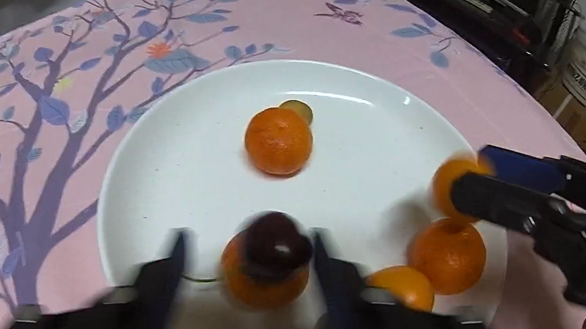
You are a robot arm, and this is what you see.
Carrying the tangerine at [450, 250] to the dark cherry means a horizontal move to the left in the frame.
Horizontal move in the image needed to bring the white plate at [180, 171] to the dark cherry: right.
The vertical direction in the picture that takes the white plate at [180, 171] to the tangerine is down.
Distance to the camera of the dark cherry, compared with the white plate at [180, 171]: closer.
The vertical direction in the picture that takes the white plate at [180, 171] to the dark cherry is down.
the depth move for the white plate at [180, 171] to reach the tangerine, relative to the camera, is closer
